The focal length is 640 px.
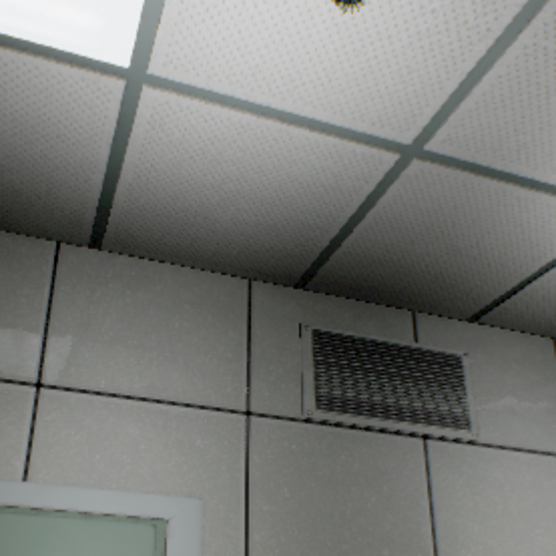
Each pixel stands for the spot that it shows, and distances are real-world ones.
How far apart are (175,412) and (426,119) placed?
4.80ft

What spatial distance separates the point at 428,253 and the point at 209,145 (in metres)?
1.17

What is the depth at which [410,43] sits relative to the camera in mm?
2129

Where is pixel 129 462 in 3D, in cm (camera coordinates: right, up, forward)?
(-61, -76, 249)

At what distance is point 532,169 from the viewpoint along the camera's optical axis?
261 cm

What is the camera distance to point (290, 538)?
2594mm

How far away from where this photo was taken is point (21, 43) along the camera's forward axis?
206 cm

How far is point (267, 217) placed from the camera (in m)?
2.79

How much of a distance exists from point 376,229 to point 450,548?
4.88ft

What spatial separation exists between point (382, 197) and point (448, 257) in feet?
1.85

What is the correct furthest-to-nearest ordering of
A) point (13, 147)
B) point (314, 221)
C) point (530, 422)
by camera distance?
1. point (530, 422)
2. point (314, 221)
3. point (13, 147)

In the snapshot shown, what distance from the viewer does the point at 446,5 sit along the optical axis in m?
2.03

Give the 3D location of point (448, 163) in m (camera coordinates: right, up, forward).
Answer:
(0.61, 0.39, 2.59)

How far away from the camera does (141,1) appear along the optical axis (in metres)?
1.96

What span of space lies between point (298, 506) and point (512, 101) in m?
1.71

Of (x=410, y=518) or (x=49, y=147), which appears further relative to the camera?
(x=410, y=518)

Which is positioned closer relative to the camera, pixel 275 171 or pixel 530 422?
pixel 275 171

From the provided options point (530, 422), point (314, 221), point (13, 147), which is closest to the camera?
point (13, 147)

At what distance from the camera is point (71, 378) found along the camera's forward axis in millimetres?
2585

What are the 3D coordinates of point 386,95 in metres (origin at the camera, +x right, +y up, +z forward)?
(0.33, 0.55, 2.28)

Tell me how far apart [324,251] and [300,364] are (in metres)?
0.53

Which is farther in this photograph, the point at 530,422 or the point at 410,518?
the point at 530,422

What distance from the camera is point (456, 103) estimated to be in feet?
7.70
